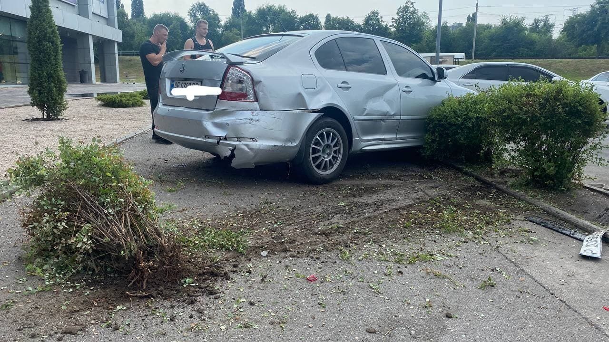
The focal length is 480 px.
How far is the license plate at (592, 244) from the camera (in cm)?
401.2
